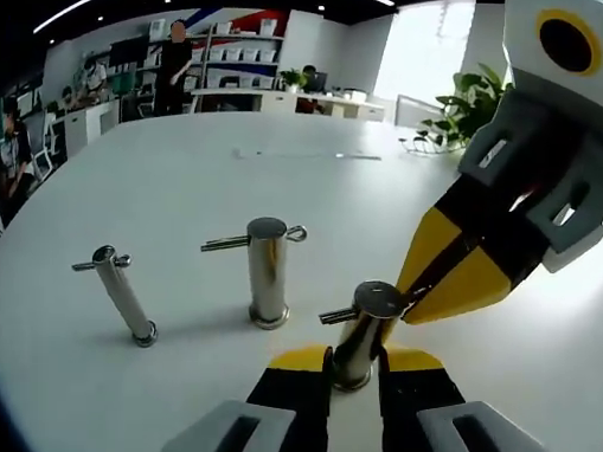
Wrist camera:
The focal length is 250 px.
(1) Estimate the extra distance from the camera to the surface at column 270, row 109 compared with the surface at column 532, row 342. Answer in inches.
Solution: Depth difference is 97.3 inches.
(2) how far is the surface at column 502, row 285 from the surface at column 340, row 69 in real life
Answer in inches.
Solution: Around 237.3 inches.
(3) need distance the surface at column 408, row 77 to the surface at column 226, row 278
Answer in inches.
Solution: They're about 159.1 inches apart.
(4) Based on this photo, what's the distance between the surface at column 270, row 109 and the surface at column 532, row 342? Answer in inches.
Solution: Straight line: 113.9 inches.
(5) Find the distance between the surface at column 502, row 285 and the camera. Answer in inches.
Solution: The surface at column 502, row 285 sits about 2.6 inches away.
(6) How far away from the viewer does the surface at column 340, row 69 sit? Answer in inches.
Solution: About 191.4 inches from the camera.
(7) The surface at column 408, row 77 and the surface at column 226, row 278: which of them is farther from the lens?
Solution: It's the surface at column 408, row 77.
